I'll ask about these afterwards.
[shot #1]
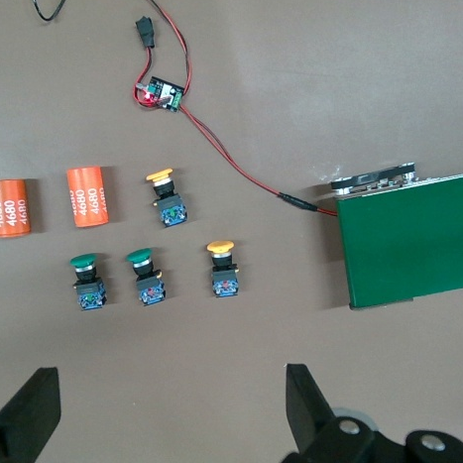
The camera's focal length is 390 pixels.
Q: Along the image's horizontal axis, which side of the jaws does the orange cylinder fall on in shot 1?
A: Left.
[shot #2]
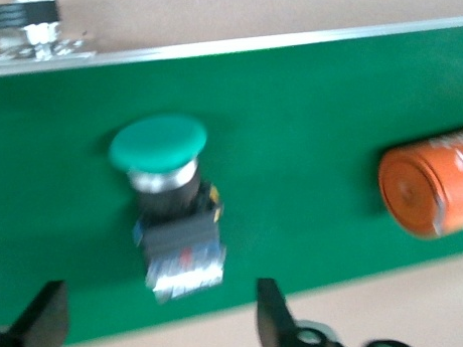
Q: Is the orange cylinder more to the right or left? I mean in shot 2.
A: Right.
